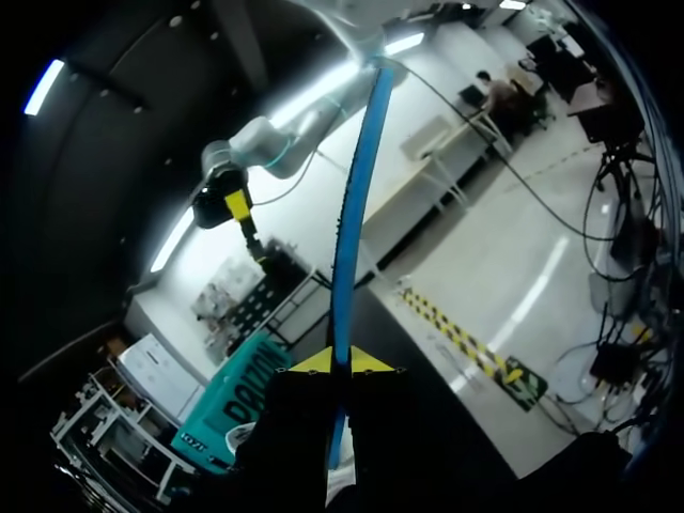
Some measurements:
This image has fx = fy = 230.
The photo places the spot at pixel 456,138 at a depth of 2.5 meters.
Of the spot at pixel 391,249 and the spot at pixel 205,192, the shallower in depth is the spot at pixel 205,192.
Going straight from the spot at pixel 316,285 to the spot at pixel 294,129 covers 2.7 meters.
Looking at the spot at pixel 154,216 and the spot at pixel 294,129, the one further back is the spot at pixel 154,216.
